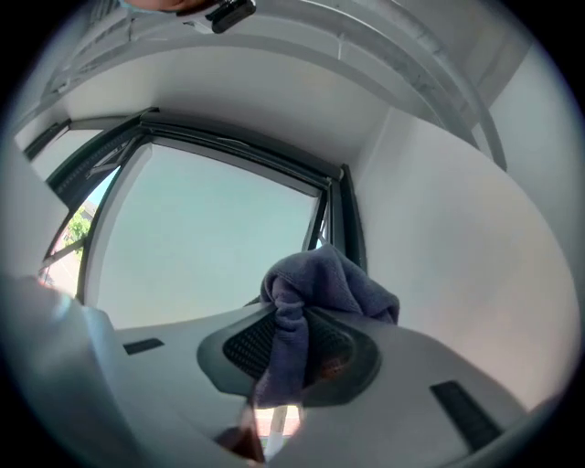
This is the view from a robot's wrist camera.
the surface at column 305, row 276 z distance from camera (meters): 0.093
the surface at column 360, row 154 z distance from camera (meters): 0.421
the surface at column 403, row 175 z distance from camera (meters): 0.216
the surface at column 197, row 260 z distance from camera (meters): 0.361
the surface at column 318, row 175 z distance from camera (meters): 0.423
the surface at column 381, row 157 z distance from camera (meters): 0.297
